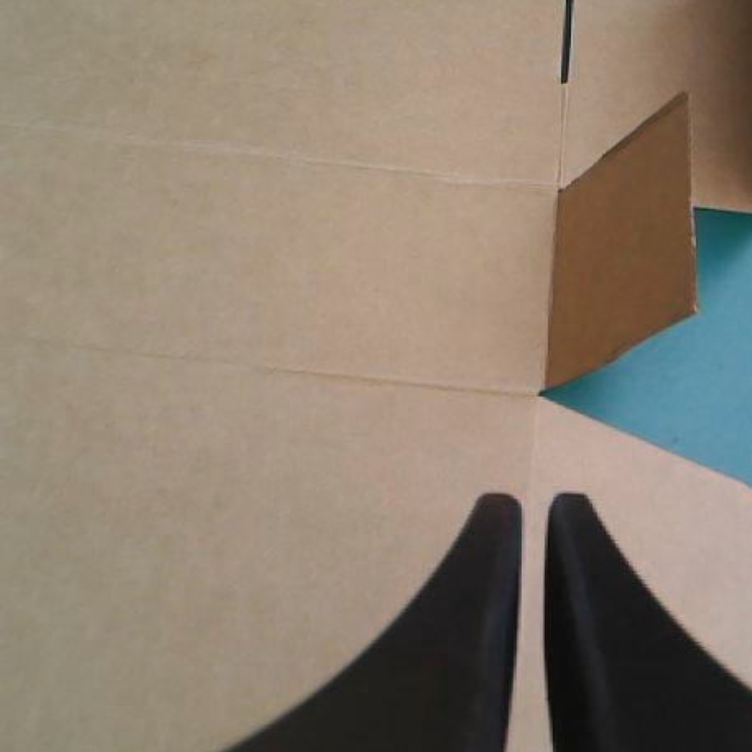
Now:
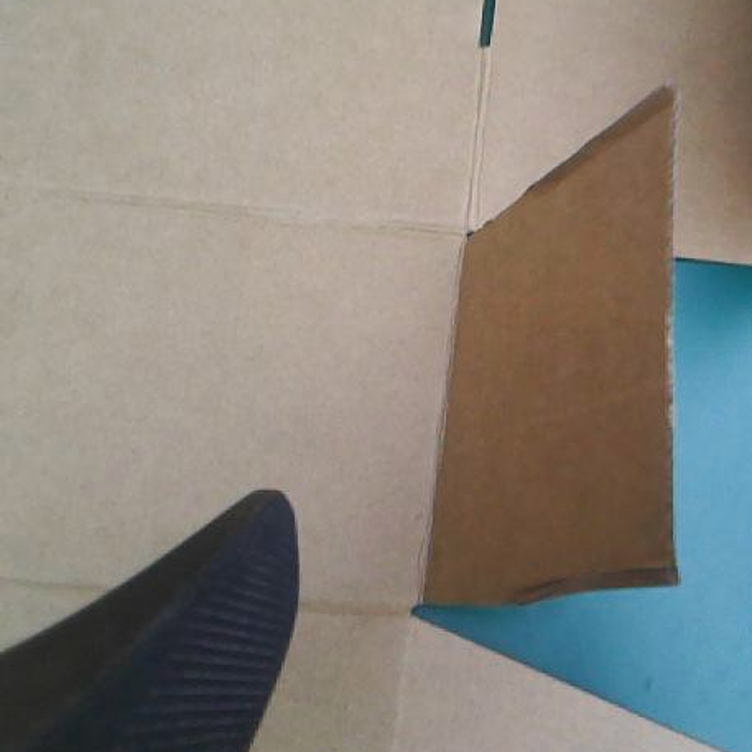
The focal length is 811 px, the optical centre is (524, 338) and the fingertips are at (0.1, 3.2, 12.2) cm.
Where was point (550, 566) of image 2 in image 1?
[627, 334]
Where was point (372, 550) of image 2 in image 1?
[514, 361]
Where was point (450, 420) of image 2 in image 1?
[555, 291]
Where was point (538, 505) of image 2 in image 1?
[618, 310]
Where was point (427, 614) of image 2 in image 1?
[547, 395]
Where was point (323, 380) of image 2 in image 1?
[478, 271]
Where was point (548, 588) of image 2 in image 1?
[625, 346]
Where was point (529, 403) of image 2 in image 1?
[608, 264]
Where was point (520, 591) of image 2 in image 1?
[609, 354]
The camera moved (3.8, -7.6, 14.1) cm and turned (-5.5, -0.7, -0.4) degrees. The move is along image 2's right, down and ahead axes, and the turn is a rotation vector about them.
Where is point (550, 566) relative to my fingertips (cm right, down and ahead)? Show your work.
Match in image 1: (627, 334)
Lens distortion: small
Corrected for the turn = (627, 334) rotated by (5.5, 0.7, 0.4) degrees = (638, 257)
Parallax in y = 257 - 566 = -309 px
Pixels from centre = 257 - 338 = -81 px
Depth = (focal length × move down - pixels from centre × move ahead) / parallax = (811 × (-7.6) - (-81) × 14.1) / (-309) = (-6163.6 - (-1142.1)) / (-309) = -5021.5 / (-309) = 16.3 cm
Right of the camera = (x - centre x) × depth / focal length = (550 - 524) × 16.3 / 811 = 0.5 cm
Down from the camera = (y - centre y) × depth / focal length = (566 - 338) × 16.3 / 811 = 4.6 cm
From the fingertips = (right, down, depth) - fingertips = (0.5, 4.6, 16.3) - (0.1, 3.2, 12.2) = (0.4, 1.4, 4.1) cm
If I closed now, would that point be between the fingertips? no
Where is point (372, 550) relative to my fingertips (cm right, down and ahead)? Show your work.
Match in image 1: (514, 361)
Lens distortion: small
Corrected for the turn = (514, 361) rotated by (5.5, 0.7, 0.4) degrees = (524, 283)
Parallax in y = 283 - 550 = -267 px
Pixels from centre = 283 - 338 = -55 px
Depth = (focal length × move down - pixels from centre × move ahead) / parallax = (811 × (-7.6) - (-55) × 14.1) / (-267) = (-6163.6 - (-775.5)) / (-267) = -5388.1 / (-267) = 20.2 cm
Right of the camera = (x - centre x) × depth / focal length = (372 - 524) × 20.2 / 811 = -3.8 cm
Down from the camera = (y - centre y) × depth / focal length = (550 - 338) × 20.2 / 811 = 5.3 cm
From the fingertips = (right, down, depth) - fingertips = (-3.8, 5.3, 20.2) - (0.1, 3.2, 12.2) = (-3.9, 2.1, 8.0) cm
If I closed now, would that point be between the fingertips? no
